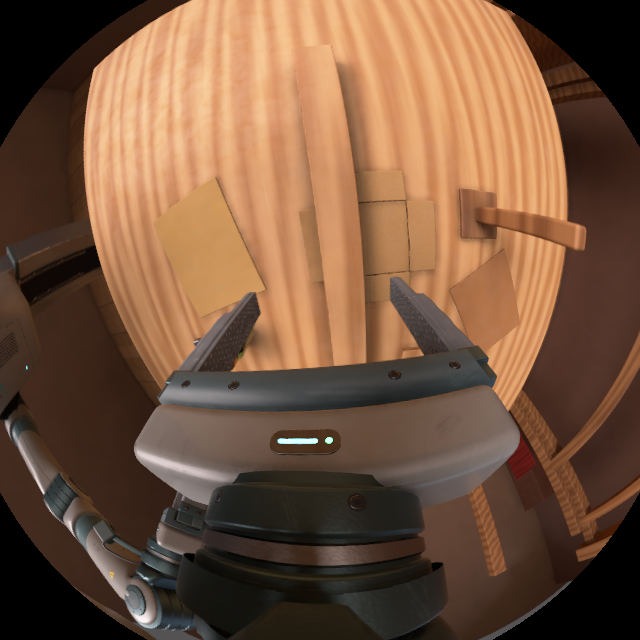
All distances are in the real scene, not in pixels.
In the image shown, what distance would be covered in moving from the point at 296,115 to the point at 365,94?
0.118 m

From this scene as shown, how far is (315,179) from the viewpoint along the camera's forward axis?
0.251 metres

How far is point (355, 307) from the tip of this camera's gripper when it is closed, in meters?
0.143

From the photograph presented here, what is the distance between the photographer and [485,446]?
3.9 centimetres

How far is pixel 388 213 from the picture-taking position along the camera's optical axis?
0.303 metres

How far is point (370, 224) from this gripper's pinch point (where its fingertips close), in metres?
0.181

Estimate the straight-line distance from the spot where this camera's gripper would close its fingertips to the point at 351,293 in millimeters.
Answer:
131

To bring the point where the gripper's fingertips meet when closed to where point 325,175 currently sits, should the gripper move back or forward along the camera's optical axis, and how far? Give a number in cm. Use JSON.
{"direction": "forward", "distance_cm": 4.1}

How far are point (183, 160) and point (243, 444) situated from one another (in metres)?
0.432

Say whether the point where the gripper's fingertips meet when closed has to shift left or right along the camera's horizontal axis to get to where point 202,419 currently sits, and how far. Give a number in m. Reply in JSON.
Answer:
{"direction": "left", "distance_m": 0.042}

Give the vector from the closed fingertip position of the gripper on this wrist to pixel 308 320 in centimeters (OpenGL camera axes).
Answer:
(-2.4, -2.4, -19.6)

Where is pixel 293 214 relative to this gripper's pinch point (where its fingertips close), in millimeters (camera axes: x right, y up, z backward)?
(-44, 141, -107)

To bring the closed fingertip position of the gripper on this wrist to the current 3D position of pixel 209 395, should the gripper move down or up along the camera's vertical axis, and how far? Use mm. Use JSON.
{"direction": "down", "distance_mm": 52}

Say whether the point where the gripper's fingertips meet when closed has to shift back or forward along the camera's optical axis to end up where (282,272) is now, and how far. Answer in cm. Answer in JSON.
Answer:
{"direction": "forward", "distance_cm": 15.3}

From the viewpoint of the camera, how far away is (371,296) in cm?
37.0

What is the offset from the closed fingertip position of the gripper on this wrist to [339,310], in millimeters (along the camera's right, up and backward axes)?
(28, -9, -136)

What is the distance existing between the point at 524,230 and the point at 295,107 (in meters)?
0.377

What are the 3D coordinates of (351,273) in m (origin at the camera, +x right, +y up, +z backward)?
(0.046, 0.068, -0.314)

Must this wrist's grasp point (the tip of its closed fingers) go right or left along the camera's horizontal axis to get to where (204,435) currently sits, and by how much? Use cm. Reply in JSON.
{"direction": "left", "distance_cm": 3.8}

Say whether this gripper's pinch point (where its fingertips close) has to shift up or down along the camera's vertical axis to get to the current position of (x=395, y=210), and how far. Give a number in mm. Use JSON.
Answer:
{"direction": "up", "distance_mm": 148}
